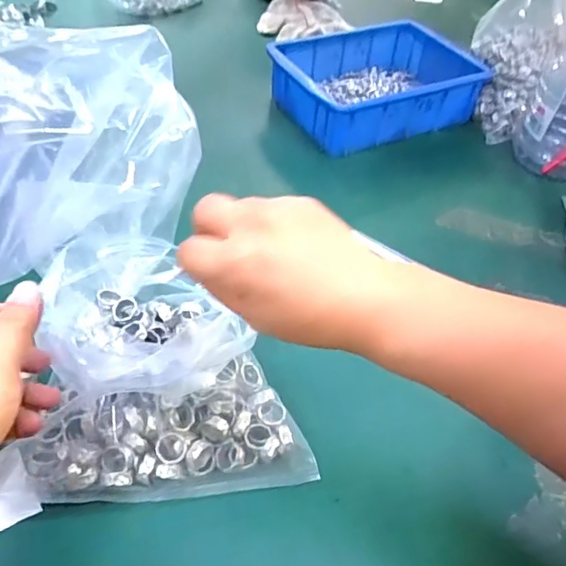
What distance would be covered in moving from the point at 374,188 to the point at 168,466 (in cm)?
38.7

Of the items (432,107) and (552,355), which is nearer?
(552,355)

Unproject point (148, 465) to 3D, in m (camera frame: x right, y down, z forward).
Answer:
(-0.088, 0.119, 0.352)

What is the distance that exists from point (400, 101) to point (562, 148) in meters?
0.202

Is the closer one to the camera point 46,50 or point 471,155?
point 46,50

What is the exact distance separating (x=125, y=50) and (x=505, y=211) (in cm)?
41.7

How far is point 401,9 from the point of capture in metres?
0.993

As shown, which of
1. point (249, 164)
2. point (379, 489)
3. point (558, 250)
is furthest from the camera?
point (249, 164)

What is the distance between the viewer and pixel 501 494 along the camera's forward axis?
14.63 inches

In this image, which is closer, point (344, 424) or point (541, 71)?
point (344, 424)

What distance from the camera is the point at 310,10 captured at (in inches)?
34.51

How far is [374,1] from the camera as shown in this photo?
98.9 centimetres

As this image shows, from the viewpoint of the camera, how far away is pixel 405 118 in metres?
0.644

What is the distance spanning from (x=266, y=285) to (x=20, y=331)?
0.132 meters

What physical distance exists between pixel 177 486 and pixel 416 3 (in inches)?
37.63

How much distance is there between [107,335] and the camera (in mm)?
389

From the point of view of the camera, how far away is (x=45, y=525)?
1.132 feet

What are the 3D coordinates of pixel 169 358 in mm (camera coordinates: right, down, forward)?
(-66, 44, 314)

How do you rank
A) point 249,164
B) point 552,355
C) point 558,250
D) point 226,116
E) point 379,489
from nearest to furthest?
point 552,355 → point 379,489 → point 558,250 → point 249,164 → point 226,116

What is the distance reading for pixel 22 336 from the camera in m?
0.279

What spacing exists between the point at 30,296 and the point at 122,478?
133mm

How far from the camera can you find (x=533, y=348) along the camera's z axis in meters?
0.251

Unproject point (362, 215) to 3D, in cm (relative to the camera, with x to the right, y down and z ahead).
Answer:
(8.5, -7.2, 57.8)
